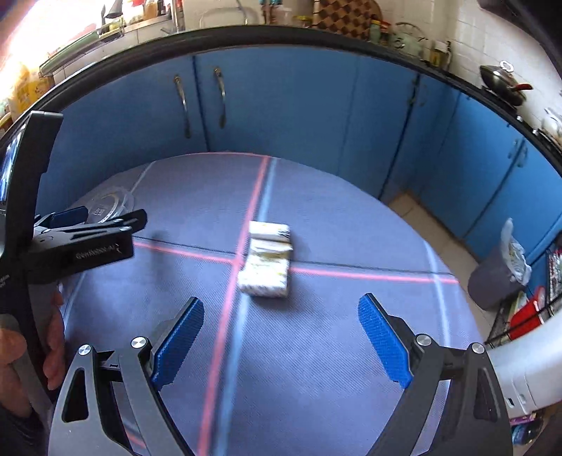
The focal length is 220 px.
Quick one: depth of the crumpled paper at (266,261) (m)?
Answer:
The estimated depth of the crumpled paper at (266,261) from the camera is 0.150 metres.
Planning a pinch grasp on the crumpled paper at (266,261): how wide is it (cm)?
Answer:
From the image, the width of the crumpled paper at (266,261) is estimated at 3.2 centimetres.
